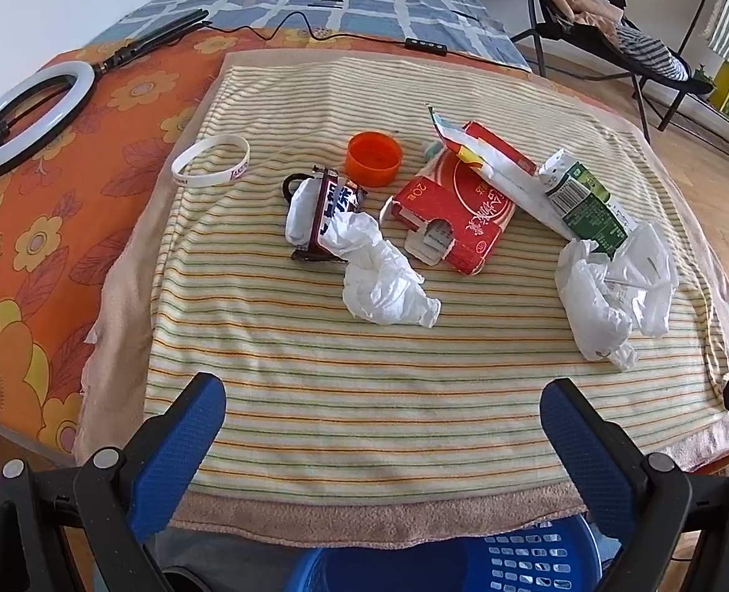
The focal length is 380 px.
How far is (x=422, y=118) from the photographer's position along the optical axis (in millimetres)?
373

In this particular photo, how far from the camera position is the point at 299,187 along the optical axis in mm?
273

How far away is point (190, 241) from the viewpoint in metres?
0.26

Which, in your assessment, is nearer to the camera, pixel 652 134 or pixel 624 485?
pixel 624 485

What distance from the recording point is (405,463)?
7.98 inches

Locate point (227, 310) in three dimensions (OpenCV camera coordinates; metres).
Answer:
(-0.087, 0.010, 0.233)

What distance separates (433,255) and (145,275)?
8.31 inches

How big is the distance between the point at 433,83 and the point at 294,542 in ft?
1.60

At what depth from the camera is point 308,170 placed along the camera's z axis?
306 mm

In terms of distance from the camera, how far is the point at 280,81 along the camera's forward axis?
0.38 m

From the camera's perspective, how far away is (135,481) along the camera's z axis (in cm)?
6.4

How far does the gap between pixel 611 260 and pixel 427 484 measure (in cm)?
21.0

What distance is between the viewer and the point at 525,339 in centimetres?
25.1

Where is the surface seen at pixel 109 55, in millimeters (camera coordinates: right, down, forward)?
(-458, -410, 456)

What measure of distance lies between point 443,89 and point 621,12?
130.2cm

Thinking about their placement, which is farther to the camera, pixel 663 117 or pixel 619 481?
pixel 663 117

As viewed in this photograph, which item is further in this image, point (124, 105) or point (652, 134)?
point (652, 134)

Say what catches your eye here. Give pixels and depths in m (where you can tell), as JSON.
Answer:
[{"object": "candy wrapper", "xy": [328, 214]}, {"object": "green carton", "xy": [584, 202], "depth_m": 0.274}, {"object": "striped towel", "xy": [352, 393], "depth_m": 0.223}, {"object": "white wristband", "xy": [213, 167], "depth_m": 0.301}, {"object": "white plastic bag", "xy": [618, 291], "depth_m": 0.230}, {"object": "orange cap", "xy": [373, 159], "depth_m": 0.316}]
